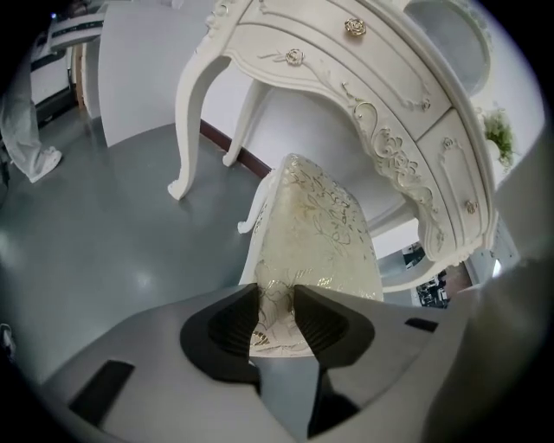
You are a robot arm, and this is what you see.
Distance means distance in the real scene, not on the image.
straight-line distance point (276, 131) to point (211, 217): 0.559m.
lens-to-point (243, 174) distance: 0.791m.
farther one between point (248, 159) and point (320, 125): Point (248, 159).
